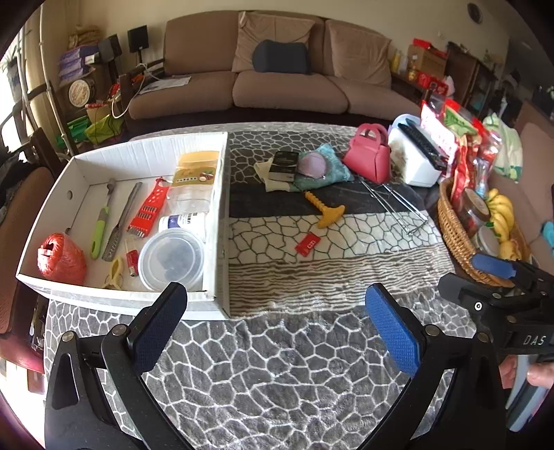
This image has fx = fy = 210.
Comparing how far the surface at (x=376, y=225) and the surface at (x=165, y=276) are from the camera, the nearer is the surface at (x=165, y=276).
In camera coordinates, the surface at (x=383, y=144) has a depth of 0.406 m.
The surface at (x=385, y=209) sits 0.427 m from the camera.
